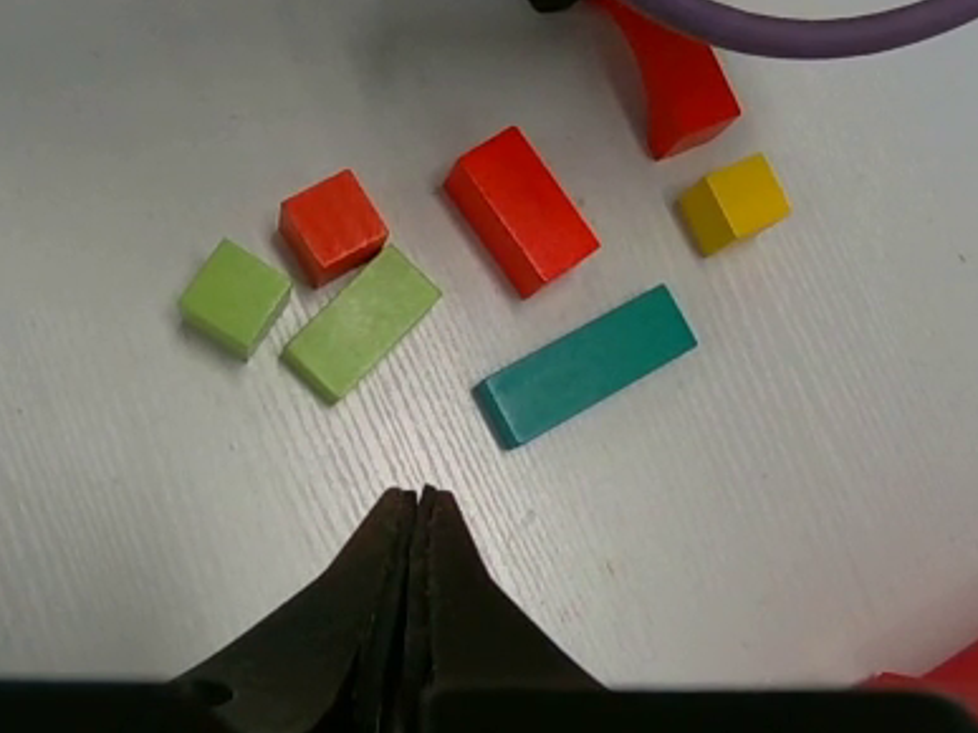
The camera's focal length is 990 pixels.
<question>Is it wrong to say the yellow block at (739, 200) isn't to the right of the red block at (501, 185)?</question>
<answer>yes</answer>
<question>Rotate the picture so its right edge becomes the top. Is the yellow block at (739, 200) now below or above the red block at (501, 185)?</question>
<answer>above</answer>
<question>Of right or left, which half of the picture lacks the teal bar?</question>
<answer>left</answer>
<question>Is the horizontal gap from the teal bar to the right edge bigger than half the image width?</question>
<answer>no</answer>
